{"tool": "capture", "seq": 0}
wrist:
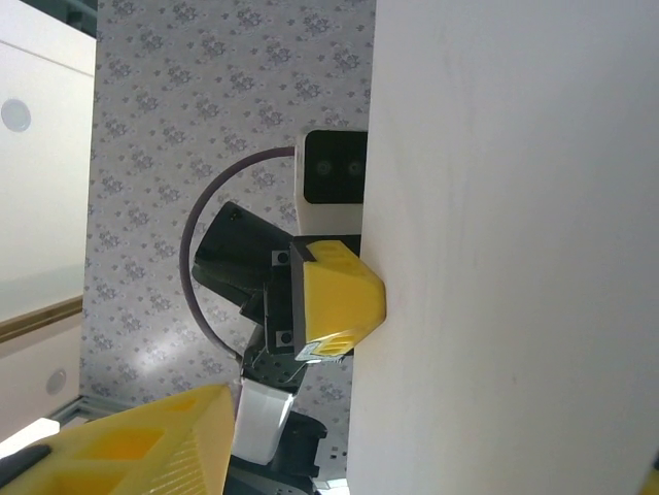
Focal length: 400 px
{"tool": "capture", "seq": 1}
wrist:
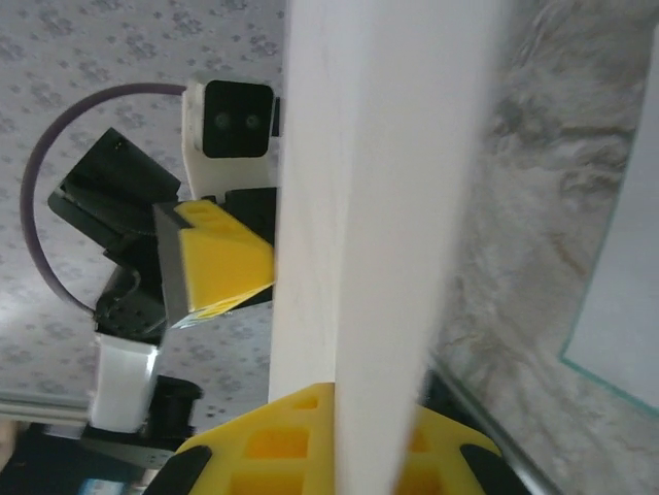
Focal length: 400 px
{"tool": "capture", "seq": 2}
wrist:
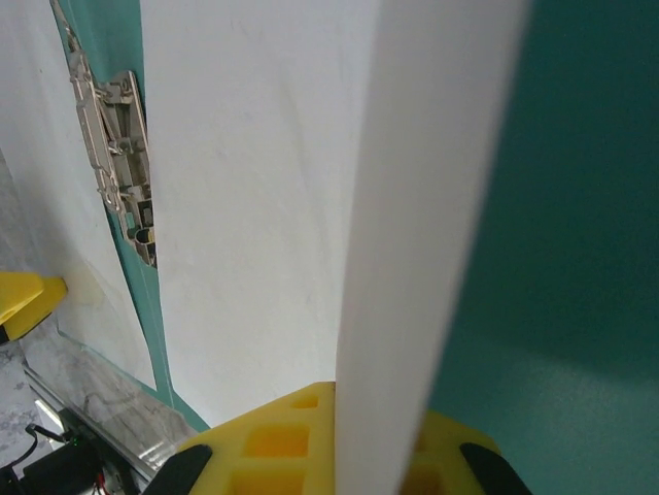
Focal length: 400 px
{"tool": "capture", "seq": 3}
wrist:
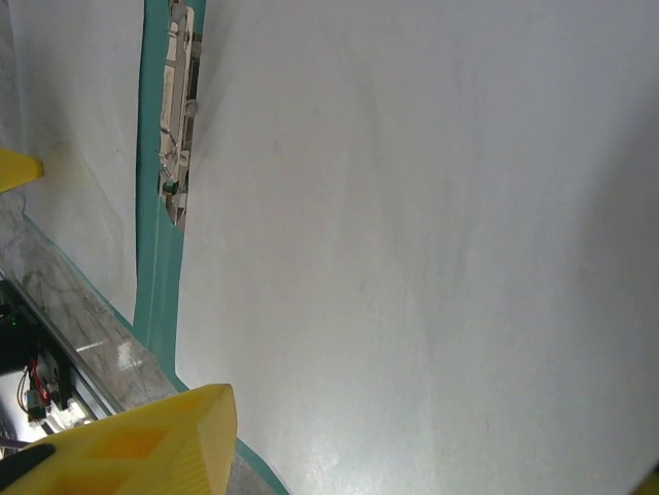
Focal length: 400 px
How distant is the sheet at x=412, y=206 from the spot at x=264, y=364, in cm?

11.3 cm

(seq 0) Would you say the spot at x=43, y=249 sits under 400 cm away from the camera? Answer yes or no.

Yes

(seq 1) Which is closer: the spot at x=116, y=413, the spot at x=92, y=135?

The spot at x=116, y=413

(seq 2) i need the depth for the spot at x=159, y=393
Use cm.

28.6 cm

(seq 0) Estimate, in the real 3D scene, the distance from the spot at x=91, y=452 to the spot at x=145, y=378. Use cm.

92.5 cm

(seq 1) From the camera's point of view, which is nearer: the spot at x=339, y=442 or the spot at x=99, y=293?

The spot at x=339, y=442

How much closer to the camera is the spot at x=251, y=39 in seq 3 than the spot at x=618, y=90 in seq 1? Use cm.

21.7 cm

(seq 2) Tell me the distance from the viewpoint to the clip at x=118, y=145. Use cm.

19.7 cm

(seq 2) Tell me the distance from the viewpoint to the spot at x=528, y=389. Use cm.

10.7 cm

